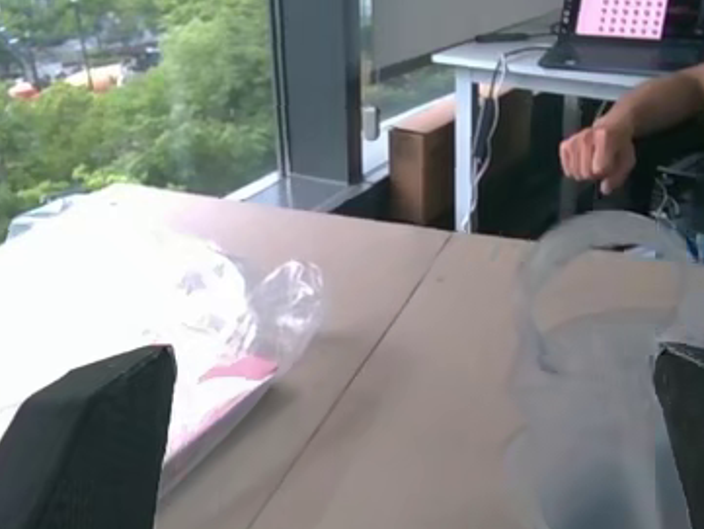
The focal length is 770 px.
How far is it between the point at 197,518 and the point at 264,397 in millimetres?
104

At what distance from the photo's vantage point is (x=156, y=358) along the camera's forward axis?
0.10m

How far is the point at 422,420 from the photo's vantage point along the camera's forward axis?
0.45 metres

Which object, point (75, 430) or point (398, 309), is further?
point (398, 309)

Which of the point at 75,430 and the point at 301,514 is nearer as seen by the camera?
the point at 75,430

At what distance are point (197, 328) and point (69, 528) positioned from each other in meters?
0.44

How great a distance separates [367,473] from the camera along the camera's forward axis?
41.0 cm

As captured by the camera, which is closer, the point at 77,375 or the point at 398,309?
the point at 77,375

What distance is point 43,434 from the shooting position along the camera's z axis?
0.07 meters

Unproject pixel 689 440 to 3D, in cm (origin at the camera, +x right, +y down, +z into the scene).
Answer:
(3.9, 2.0, 8.9)

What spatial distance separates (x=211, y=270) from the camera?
0.59 meters

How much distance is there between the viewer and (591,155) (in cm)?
101.1

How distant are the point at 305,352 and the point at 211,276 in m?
0.12

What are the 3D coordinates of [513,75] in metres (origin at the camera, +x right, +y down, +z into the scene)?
(0.252, -0.293, 1.240)

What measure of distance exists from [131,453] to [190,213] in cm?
67.8

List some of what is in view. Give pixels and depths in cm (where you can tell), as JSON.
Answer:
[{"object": "laptop", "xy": [636, 2], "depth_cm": 148.0}, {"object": "plunger ring", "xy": [601, 295]}]

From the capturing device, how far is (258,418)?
455 millimetres

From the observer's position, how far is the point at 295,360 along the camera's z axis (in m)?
0.50
